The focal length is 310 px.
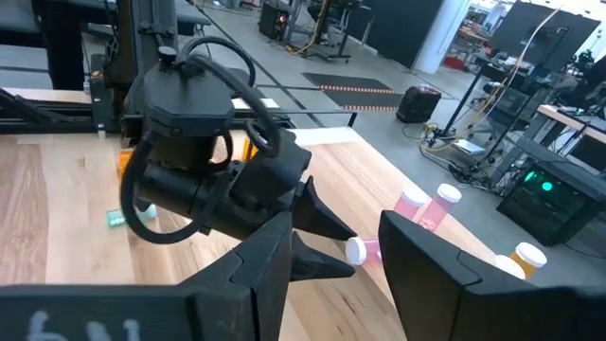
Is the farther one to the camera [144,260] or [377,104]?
[377,104]

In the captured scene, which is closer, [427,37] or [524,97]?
[524,97]

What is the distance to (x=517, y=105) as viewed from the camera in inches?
113.25

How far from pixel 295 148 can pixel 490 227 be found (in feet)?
8.266

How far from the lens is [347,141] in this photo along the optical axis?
0.529 metres

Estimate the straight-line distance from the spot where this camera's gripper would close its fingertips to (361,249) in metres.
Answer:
0.207

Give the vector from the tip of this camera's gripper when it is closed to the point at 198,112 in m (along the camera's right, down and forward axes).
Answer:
(-0.083, -0.059, 0.096)

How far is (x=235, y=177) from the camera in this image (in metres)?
0.259

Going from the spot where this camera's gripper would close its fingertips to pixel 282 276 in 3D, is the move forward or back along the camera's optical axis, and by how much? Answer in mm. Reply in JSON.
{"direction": "back", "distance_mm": 23}

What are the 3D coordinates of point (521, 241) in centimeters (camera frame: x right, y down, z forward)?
(160.2, 51.3, 227.3)

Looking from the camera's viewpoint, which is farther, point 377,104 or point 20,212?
point 377,104

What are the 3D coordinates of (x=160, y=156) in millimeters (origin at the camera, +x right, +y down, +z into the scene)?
(-112, -12, 233)

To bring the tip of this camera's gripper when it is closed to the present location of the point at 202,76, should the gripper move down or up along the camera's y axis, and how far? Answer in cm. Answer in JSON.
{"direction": "up", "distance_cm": 9.2}

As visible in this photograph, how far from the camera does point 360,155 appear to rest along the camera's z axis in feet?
1.643

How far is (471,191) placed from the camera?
2.685 metres

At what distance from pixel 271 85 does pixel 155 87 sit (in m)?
3.311

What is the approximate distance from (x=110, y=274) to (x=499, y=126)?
3551 mm

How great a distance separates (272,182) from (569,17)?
316.1 cm

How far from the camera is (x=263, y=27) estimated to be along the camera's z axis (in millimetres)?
4805

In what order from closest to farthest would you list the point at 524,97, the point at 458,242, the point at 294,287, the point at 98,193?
the point at 458,242
the point at 294,287
the point at 98,193
the point at 524,97

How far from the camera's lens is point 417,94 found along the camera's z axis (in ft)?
10.844

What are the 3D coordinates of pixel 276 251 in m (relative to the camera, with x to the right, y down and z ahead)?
(-0.008, 0.020, 0.077)

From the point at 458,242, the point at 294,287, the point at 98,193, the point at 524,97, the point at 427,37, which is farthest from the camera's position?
the point at 427,37

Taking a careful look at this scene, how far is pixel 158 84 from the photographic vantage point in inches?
8.16

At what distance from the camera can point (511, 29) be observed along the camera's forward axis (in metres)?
2.611

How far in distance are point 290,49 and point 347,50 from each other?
52.12 inches

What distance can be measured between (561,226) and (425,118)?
5.729ft
